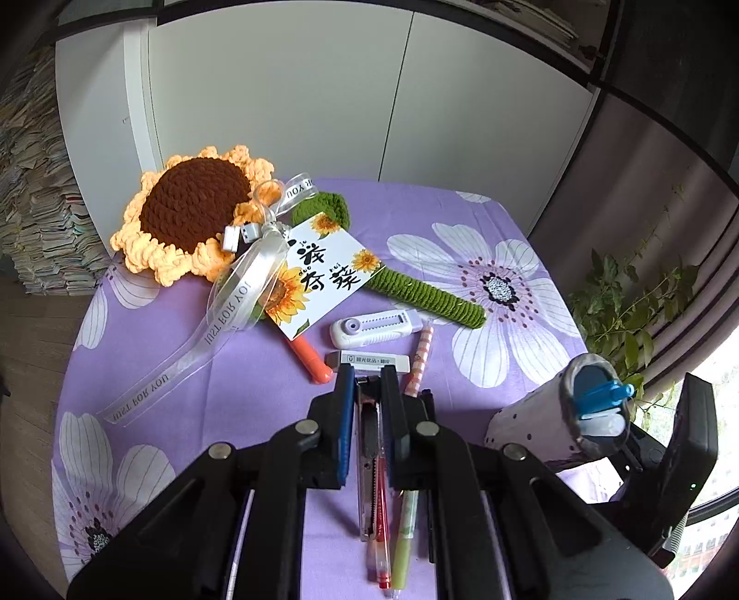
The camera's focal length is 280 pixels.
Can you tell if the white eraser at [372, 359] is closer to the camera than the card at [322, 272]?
Yes.
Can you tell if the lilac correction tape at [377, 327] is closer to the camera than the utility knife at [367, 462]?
No.
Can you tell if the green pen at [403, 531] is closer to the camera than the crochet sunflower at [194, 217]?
Yes.
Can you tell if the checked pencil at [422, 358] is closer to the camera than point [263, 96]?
Yes.
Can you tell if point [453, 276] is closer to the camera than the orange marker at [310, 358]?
No.
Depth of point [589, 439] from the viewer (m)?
0.106
